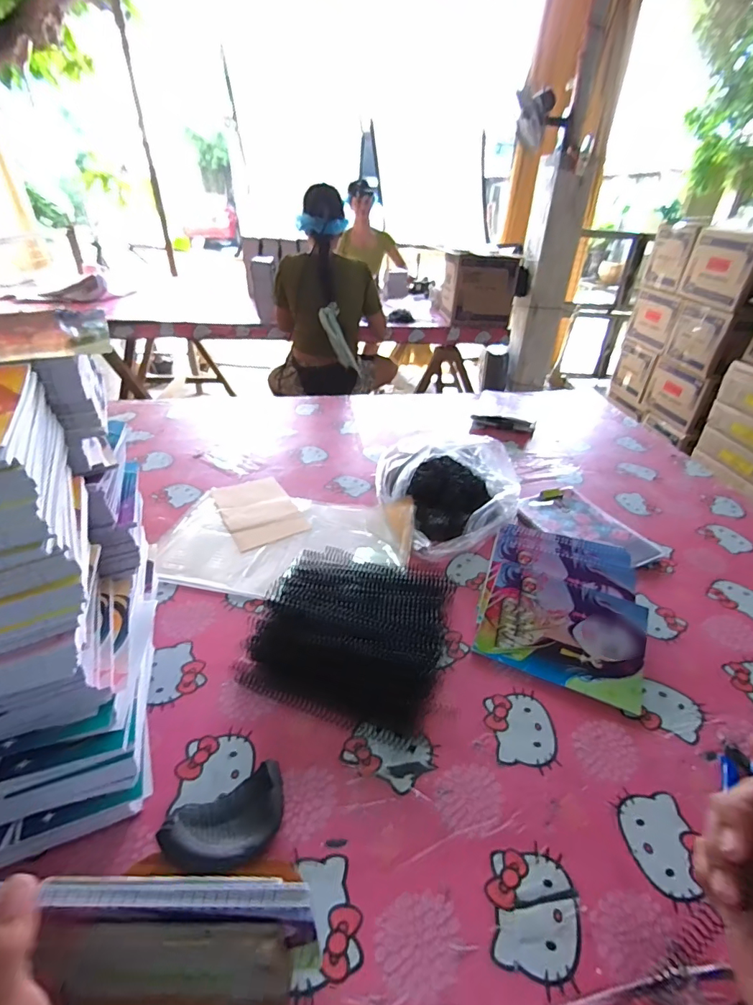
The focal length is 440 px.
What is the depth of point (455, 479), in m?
0.758
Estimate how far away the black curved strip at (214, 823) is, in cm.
38.7
